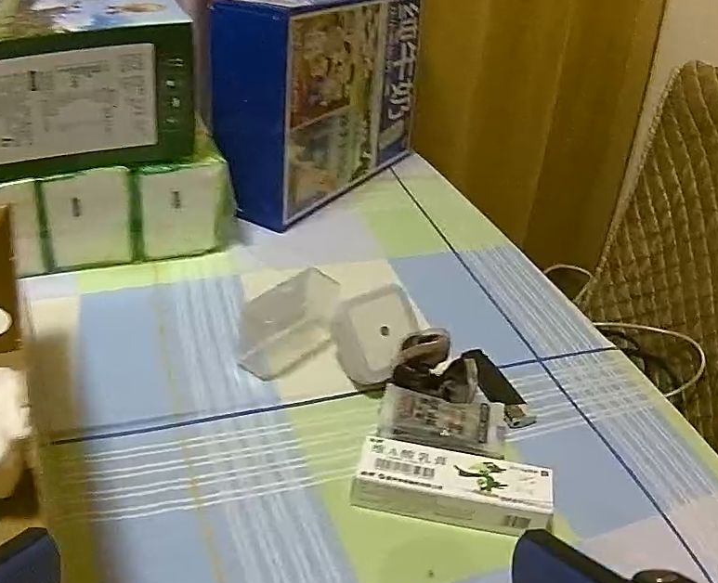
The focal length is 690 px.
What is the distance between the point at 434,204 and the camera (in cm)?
79.6

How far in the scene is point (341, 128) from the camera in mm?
733

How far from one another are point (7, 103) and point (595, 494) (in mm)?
547

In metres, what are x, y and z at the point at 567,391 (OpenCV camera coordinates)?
(0.172, 0.078, 0.547)

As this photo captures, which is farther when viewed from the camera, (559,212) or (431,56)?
(559,212)

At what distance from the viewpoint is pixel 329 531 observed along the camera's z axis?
40.6cm

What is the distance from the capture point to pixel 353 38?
0.69 m

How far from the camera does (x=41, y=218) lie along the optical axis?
571 mm

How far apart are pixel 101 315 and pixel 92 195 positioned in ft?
0.36

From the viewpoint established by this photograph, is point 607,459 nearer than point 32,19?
Yes

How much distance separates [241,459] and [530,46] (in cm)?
76.6

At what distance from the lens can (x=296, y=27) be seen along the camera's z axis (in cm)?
59.7

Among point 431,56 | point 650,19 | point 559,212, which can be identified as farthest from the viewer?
point 559,212

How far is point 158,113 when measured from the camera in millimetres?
570

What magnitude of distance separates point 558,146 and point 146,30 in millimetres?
743

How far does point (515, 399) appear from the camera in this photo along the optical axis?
518 millimetres

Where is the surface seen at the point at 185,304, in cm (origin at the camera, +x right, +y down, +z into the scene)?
(-14.9, 1.0, 58.7)

